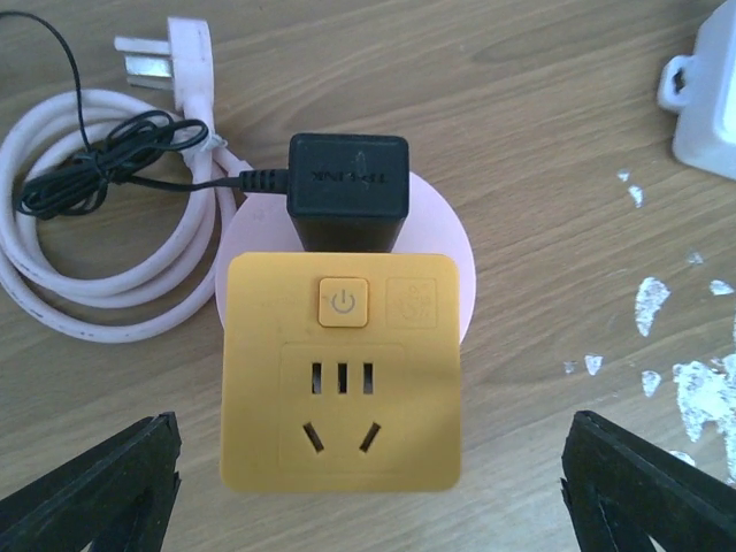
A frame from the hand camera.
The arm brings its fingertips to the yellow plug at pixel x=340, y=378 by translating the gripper 0.7 cm left, 0.2 cm up and 1.9 cm forward.
